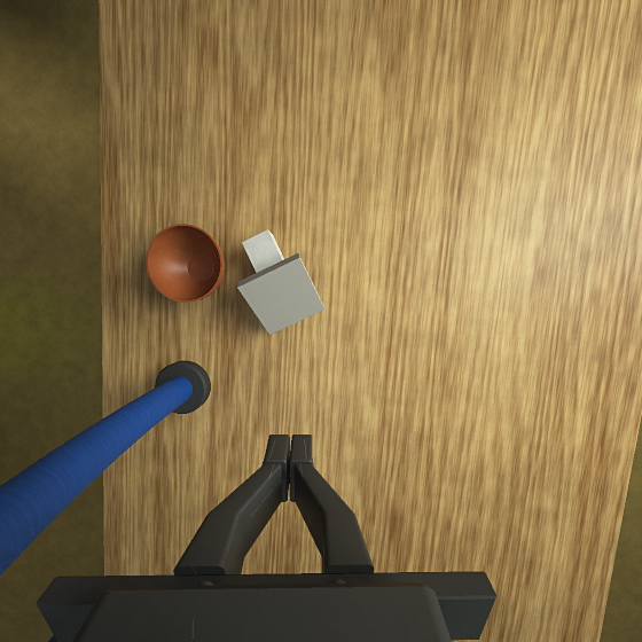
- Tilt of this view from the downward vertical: 6 deg
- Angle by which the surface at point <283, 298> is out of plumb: 60 deg
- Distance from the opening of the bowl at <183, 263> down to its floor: 5.2 cm
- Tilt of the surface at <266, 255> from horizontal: 0 deg
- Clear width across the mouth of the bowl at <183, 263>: 11.1 cm
